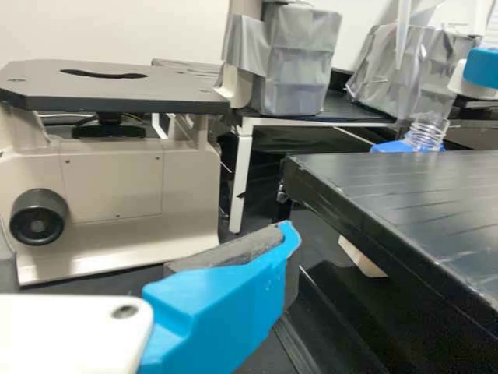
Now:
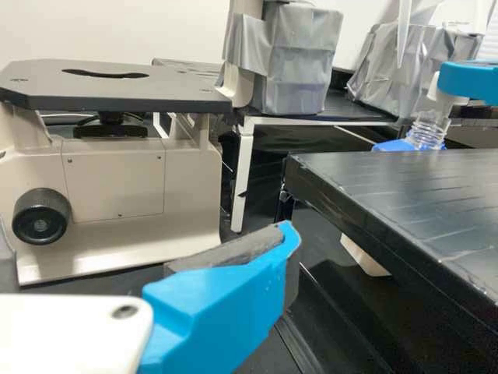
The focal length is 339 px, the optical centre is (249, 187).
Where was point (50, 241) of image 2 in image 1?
[48, 242]
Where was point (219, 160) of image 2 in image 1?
[218, 161]
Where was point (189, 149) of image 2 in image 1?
[187, 150]
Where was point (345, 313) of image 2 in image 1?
[343, 314]
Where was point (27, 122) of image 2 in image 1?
[25, 123]
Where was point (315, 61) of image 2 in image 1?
[314, 62]
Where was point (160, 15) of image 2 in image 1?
[160, 15]
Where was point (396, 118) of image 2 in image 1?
[395, 119]
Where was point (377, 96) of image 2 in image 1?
[375, 97]
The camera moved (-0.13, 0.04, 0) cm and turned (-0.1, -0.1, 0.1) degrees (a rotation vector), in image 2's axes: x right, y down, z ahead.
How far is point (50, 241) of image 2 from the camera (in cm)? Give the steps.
Match in image 1: (48, 242)
Lens distortion: small
Corrected for the turn = (48, 242) rotated by (0.1, 0.1, -0.1) degrees = (49, 242)
Disparity in x = 49 - 50 = -1 px, too small to triangulate
Depth ≈ 29.6 cm
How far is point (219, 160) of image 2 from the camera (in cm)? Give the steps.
Match in image 1: (218, 161)
Lens distortion: small
Corrected for the turn = (218, 161) rotated by (0.1, 0.1, -0.1) degrees = (219, 160)
Disparity in x = 219 - 219 = 0 px, too small to triangulate
Depth ≈ 36.5 cm
